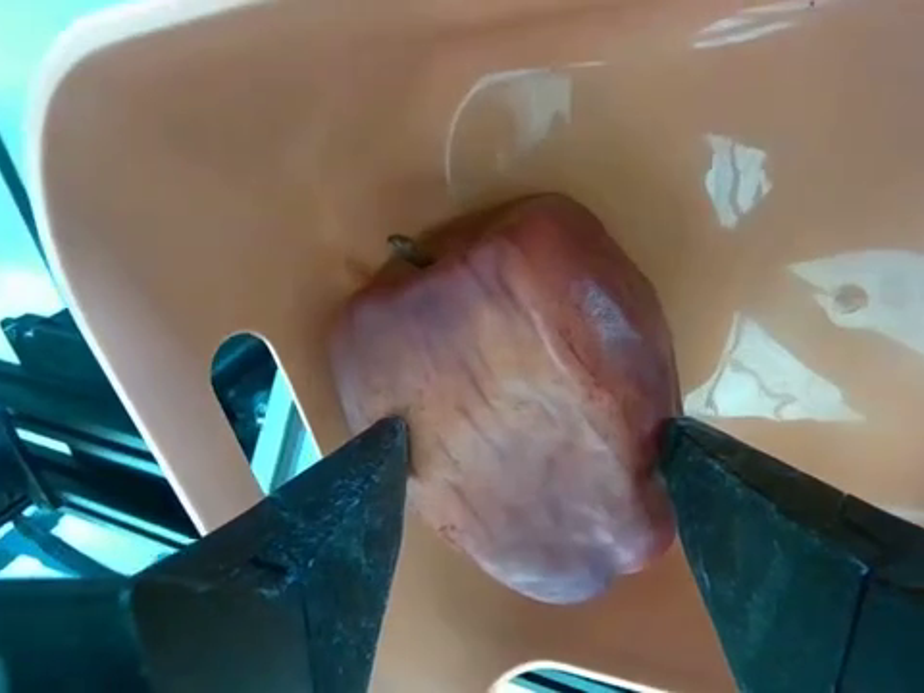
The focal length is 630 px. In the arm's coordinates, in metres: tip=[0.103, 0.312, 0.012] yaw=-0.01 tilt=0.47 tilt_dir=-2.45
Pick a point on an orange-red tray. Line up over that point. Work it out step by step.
Orange-red tray: pixel (844, 289)
Going straight down, the gripper lands at: (555, 455)
Offset right in the image ≈ 0.042 m
Offset up in the image ≈ 0.017 m
Image right, in the arm's axes = (cos(yaw), sin(yaw)) = (cos(-0.01), sin(-0.01)) = (1.000, -0.010)
Image up, in the arm's axes = (-sin(yaw), cos(yaw)) = (0.010, 1.000)
Move = offset right · image right + offset up · image up = 0.042 · (1.000, -0.010) + 0.017 · (0.010, 1.000) = (0.042, 0.017) m
Goal = tip + move = (0.103, 0.312) + (0.042, 0.017) = (0.145, 0.329) m
Distance to move = √(0.042² + 0.017²) = 0.045 m
Lined up before the move (within 0.02 m)? 0.045 ≥ 0.02, so no
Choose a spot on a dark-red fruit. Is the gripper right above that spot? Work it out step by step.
Dark-red fruit: pixel (526, 387)
Going straight down, the gripper lands at: (555, 455)
Offset right in the image ≈ -0.006 m
Offset up in the image ≈ 0.013 m
Image right, in the arm's axes = (cos(yaw), sin(yaw)) = (cos(-0.01), sin(-0.01)) = (1.000, -0.010)
Image up, in the arm's axes = (-sin(yaw), cos(yaw)) = (0.010, 1.000)
Move = offset right · image right + offset up · image up = -0.006 · (1.000, -0.010) + 0.013 · (0.010, 1.000) = (-0.006, 0.013) m
Goal = tip + move = (0.103, 0.312) + (-0.006, 0.013) = (0.097, 0.325) m
Distance to move = √((-0.006)² + 0.013²) = 0.014 m
Lined up (within 0.02 m)? 0.014 < 0.02, so yes
